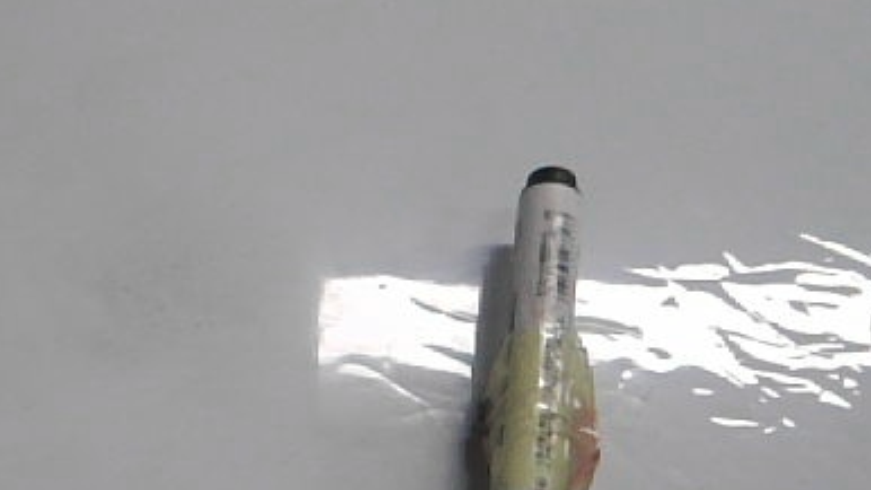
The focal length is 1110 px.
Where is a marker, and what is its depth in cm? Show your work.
Position in the image: (538, 403)
Opposite edges: (485, 424), (593, 417)
Apparent size = sqrt((593 - 485)^2 + (424 - 417)^2) = 108 px
Physical size ≈ 2.7 cm
Depth = focal length * physical size / apparent size = 1110 * 2.7 / 108 = 27.8 cm
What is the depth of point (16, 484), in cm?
27.3
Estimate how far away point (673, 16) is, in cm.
34.4
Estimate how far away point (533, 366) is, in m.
0.264
